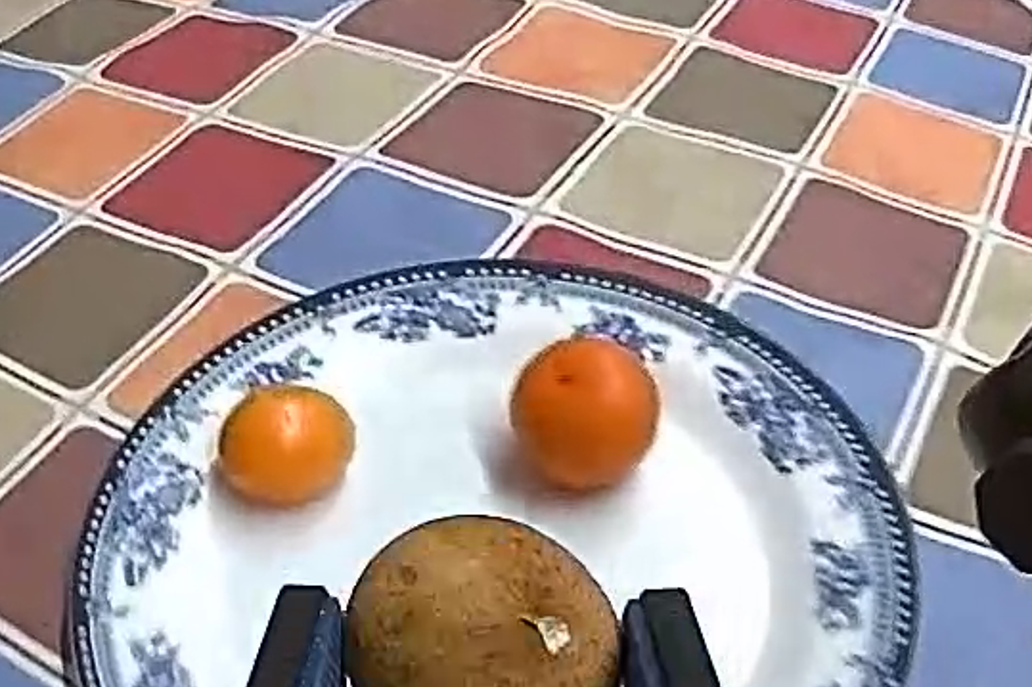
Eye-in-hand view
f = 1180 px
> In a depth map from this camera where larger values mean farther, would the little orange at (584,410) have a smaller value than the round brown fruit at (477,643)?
no
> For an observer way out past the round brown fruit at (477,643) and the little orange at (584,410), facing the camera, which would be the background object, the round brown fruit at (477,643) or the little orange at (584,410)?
the round brown fruit
